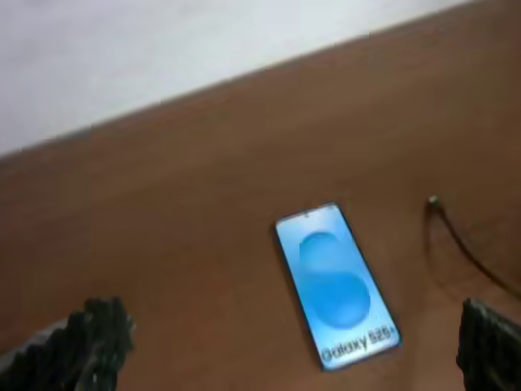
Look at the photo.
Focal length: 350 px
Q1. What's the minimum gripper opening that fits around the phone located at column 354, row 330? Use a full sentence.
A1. For the phone located at column 354, row 330, the width is 7.3 cm.

